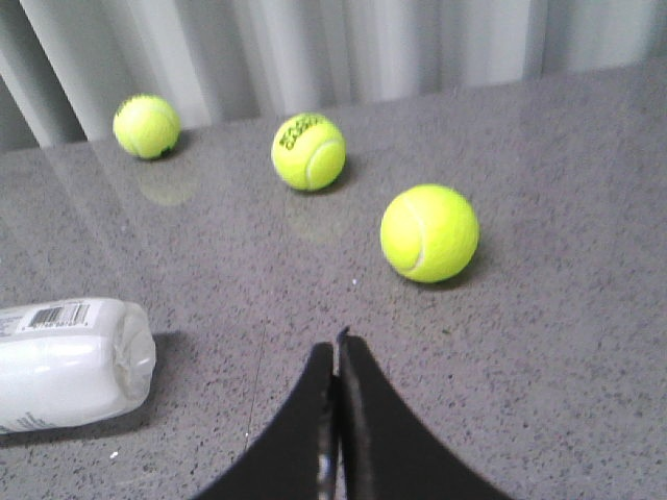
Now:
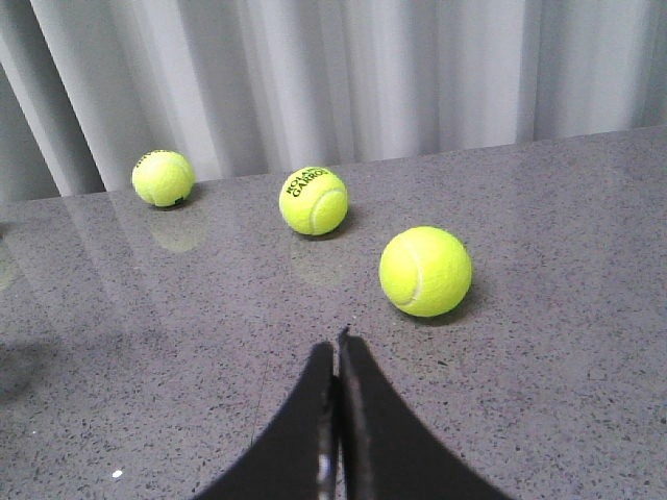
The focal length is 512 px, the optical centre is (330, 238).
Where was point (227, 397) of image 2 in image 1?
[224, 371]
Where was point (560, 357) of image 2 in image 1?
[570, 325]
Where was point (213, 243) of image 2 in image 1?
[203, 199]
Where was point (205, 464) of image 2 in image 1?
[203, 444]
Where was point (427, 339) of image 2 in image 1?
[431, 305]
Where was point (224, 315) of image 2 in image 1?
[218, 280]
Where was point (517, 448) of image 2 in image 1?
[525, 425]
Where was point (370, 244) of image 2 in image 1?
[369, 199]
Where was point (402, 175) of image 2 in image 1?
[403, 118]
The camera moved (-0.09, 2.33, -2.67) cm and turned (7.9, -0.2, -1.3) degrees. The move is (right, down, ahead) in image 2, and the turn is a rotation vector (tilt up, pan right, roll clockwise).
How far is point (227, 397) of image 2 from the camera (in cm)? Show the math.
Same point in image 1: (224, 371)
Lens distortion: small
Without the rotation = (224, 371) rotated by (-7.9, 0.2, 1.3) degrees = (217, 447)
Disparity in y = 447 − 397 = 50 px
Pixels from centre = 447 − 238 = 209 px
Depth = (focal length × move down − pixels from centre × move ahead) / disparity = (512 × 2.33 − 209 × (-2.67)) / 50 = (1192.96 − (-558.03)) / 50 = 1750.99 / 50 = 35.0 cm
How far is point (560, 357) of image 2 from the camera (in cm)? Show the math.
Same point in image 1: (570, 325)
Lens distortion: small
Without the rotation = (570, 325) rotated by (-7.9, 0.2, 1.3) degrees = (578, 406)
Disparity in y = 406 − 357 = 49 px
Pixels from centre = 406 − 238 = 168 px
Depth = (focal length × move down − pixels from centre × move ahead) / disparity = (512 × 2.33 − 168 × (-2.67)) / 49 = (1192.96 − (-448.56)) / 49 = 1641.52 / 49 = 33.5 cm
